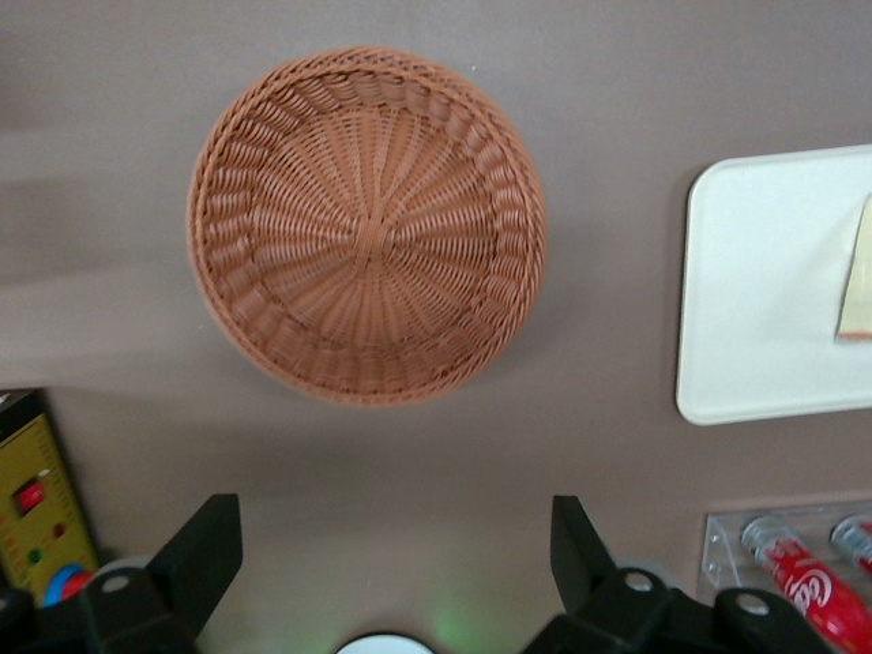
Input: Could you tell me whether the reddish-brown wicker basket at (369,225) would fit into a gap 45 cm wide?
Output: yes
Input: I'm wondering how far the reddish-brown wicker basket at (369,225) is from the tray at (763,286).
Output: 38.3 cm
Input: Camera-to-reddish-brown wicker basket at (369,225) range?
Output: 46.7 cm
